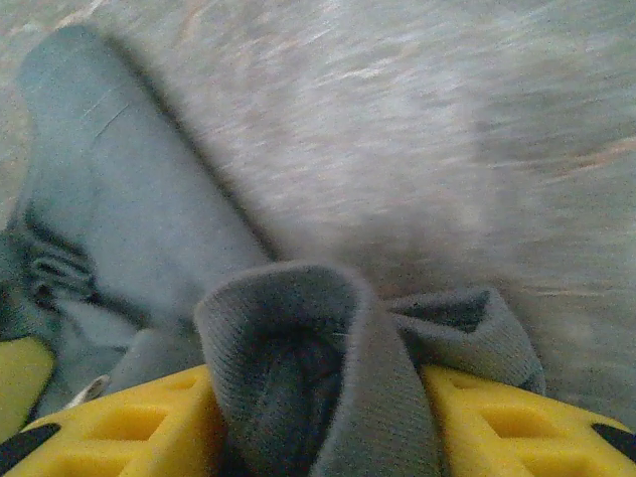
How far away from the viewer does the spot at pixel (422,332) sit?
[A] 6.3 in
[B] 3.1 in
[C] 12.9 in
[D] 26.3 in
[B] 3.1 in
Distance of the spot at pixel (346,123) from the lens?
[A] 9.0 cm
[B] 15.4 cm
[A] 9.0 cm
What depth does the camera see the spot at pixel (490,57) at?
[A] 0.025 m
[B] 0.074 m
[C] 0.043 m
[B] 0.074 m
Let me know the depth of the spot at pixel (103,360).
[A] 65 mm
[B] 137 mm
[B] 137 mm
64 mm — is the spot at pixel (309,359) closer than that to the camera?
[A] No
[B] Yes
[A] No
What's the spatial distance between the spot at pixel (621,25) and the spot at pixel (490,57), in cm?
2.0 cm.
